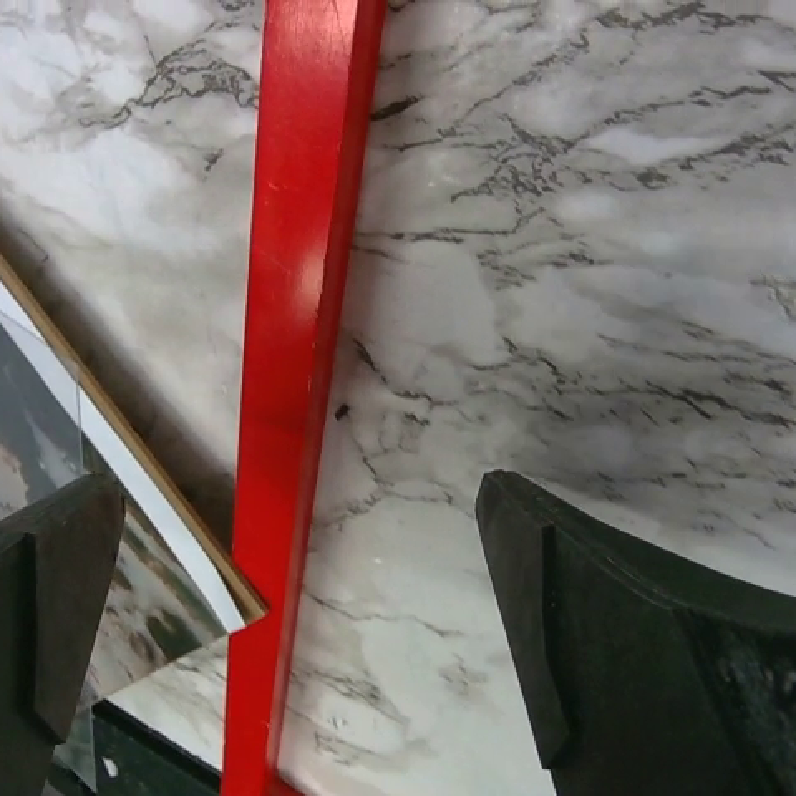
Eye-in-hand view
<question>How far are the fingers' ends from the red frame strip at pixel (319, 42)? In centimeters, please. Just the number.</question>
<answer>9.2</answer>
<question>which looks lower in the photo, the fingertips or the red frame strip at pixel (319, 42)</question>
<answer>the fingertips</answer>
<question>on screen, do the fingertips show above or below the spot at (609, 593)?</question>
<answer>above</answer>
